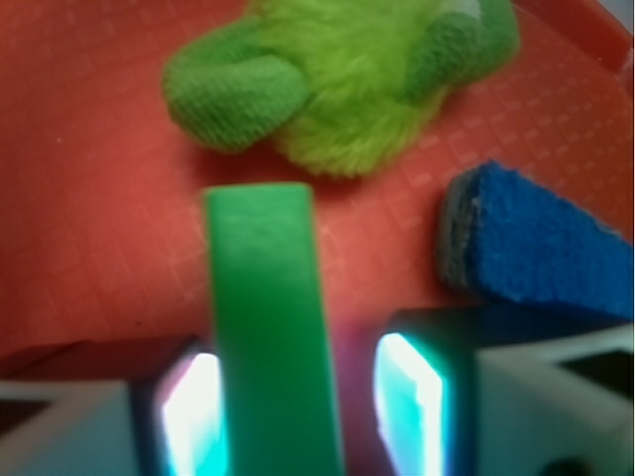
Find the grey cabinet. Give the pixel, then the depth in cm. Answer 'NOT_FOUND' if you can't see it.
NOT_FOUND
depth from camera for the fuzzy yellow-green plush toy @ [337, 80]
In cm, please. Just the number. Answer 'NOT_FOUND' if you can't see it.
4.9
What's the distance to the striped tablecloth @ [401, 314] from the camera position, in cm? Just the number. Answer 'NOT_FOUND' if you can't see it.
NOT_FOUND
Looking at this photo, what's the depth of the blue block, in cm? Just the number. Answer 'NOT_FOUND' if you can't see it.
6.3
